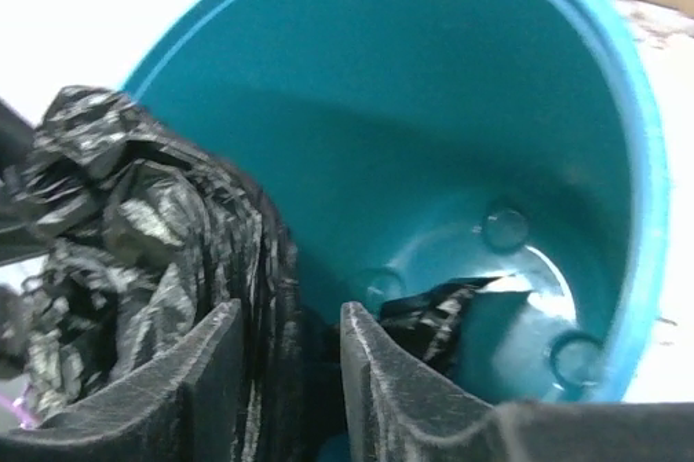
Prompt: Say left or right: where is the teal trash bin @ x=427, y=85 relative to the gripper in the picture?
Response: right

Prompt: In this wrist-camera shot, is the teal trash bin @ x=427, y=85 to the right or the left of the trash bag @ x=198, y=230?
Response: right

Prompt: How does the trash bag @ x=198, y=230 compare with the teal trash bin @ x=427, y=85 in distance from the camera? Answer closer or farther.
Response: closer

